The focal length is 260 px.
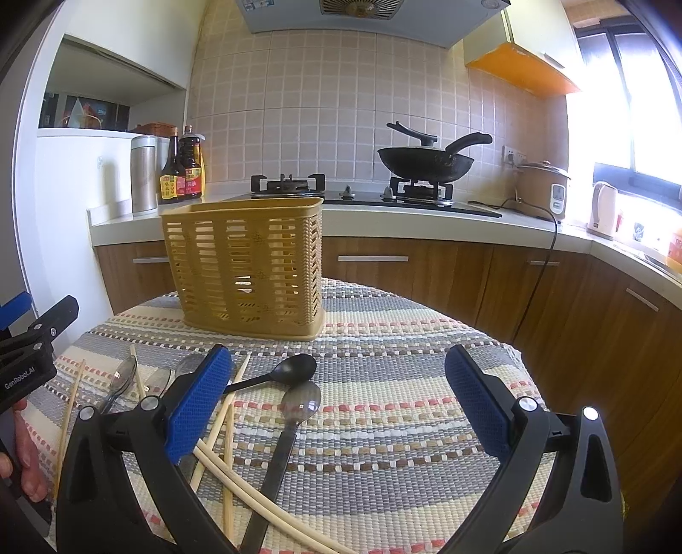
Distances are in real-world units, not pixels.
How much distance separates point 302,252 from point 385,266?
318 mm

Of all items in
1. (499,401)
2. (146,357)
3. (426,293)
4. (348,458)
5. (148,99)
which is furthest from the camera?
(148,99)

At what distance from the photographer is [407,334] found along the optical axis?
11.68 inches

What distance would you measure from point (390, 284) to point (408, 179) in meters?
0.396

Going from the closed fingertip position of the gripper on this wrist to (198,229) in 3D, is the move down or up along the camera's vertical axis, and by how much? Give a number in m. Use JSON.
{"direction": "up", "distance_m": 0.087}

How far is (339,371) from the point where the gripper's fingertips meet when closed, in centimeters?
12.6

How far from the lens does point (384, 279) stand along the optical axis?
0.548m

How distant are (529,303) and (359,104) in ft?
3.128

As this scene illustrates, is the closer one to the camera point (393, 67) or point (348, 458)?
point (348, 458)

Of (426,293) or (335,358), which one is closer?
(335,358)

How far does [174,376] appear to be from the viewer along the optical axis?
21.8cm

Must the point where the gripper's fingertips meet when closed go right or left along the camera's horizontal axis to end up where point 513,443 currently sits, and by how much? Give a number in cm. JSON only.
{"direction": "right", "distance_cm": 5.0}

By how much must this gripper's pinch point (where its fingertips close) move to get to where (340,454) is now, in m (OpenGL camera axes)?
(-0.001, -0.092, -0.031)

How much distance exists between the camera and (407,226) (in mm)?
495

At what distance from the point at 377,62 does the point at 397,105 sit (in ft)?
0.728

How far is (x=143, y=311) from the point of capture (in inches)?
12.67

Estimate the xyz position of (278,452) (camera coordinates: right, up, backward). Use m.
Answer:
(-0.045, -0.128, -0.158)

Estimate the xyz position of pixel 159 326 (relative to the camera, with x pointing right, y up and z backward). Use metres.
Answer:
(-0.245, -0.065, -0.293)

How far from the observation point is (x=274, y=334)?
0.286m

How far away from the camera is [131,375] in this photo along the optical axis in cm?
20.3

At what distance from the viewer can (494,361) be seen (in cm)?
24.2

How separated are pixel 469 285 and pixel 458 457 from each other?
19.73 inches

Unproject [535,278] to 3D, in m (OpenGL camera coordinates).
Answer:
(0.551, -0.002, -0.589)

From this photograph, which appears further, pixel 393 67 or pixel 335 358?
pixel 393 67

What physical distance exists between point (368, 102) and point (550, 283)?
94.5cm

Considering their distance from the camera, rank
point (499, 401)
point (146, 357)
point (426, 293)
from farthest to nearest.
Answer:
point (426, 293) > point (146, 357) > point (499, 401)

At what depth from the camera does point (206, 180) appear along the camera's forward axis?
0.963 metres
